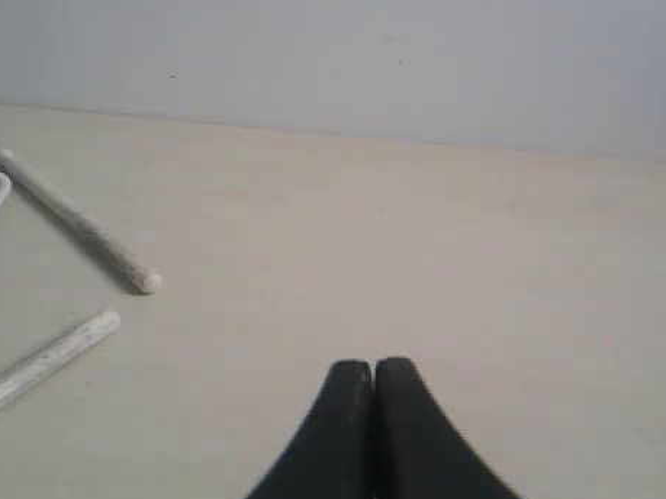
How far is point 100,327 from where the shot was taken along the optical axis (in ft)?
1.406

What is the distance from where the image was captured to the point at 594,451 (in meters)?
0.386

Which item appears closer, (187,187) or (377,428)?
(377,428)

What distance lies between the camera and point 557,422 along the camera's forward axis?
0.401 meters

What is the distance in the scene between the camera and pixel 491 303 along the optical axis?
0.491 meters

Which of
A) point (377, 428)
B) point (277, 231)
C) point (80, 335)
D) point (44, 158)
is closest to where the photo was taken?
point (377, 428)

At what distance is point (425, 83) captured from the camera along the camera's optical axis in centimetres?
67.8

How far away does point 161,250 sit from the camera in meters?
0.505

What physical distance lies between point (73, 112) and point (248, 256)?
0.291 m

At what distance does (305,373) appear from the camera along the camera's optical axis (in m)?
0.414

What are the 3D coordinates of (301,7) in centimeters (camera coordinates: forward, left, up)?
(63.6, 2.9, 21.7)

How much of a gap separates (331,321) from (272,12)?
321 millimetres

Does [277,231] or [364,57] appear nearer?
[277,231]

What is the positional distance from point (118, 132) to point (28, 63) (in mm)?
107

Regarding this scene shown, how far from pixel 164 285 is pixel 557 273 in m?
0.284

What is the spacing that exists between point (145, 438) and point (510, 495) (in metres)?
0.315

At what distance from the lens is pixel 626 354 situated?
45.8 cm

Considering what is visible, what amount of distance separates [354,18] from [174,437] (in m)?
0.421

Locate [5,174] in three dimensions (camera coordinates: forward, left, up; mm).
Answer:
(575, 257, 59)

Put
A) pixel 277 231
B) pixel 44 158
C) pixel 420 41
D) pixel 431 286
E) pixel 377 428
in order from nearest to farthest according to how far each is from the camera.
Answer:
pixel 377 428 → pixel 431 286 → pixel 277 231 → pixel 44 158 → pixel 420 41

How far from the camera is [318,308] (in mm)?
467

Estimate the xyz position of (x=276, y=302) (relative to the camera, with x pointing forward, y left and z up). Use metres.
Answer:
(0.469, 0.037, -0.034)
